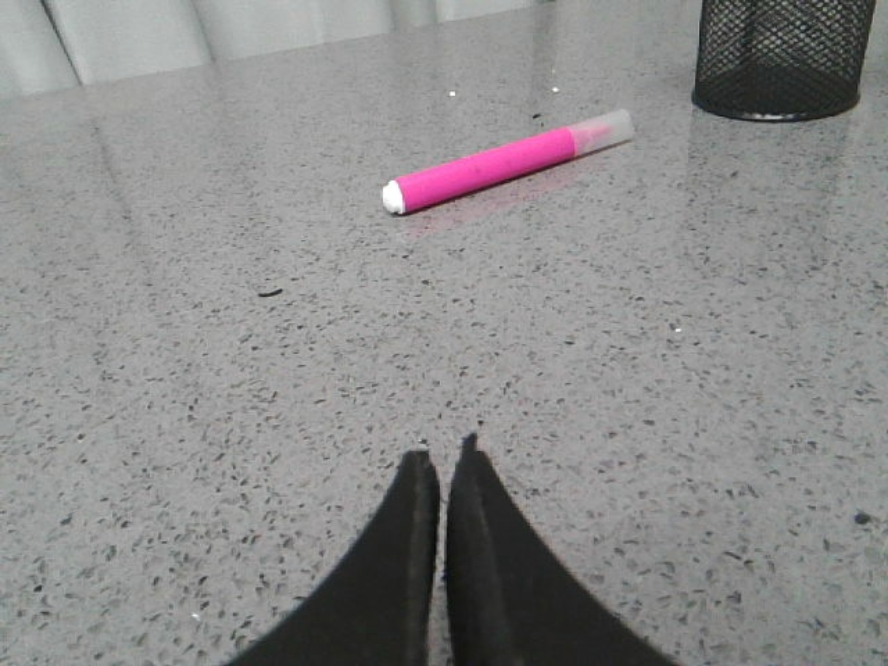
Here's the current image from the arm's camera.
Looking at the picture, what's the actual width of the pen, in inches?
~0.6 in

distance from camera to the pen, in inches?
~12.5 in

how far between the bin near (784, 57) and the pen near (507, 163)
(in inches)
~5.7 in

